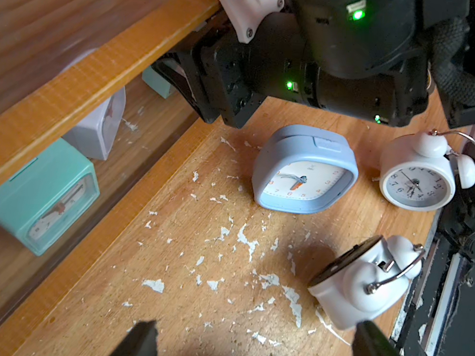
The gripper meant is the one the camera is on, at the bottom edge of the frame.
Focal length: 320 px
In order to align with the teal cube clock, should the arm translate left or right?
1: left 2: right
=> 1: left
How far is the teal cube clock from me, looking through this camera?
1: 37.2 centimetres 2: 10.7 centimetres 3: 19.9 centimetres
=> 3: 19.9 centimetres
